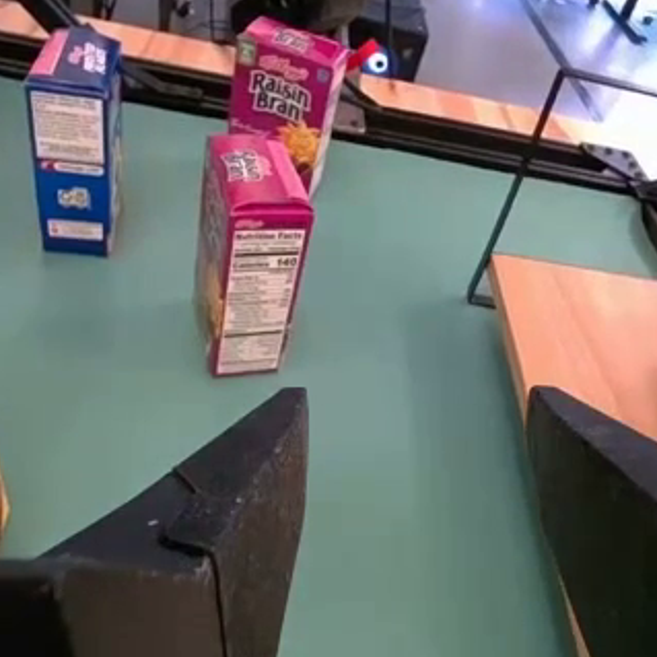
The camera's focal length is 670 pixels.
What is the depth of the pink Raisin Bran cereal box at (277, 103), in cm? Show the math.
Physical size ≈ 7.8 cm
Edge pixels: (232, 93), (334, 116)
Apparent size = √((334 - 232)² + (116 - 93)²) = 105 px
Depth = focal length × physical size / apparent size = 670 × 7.8 / 105 = 49.8 cm
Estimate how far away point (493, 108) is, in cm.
77.6
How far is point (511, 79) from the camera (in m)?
3.15
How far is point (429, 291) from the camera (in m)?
0.50
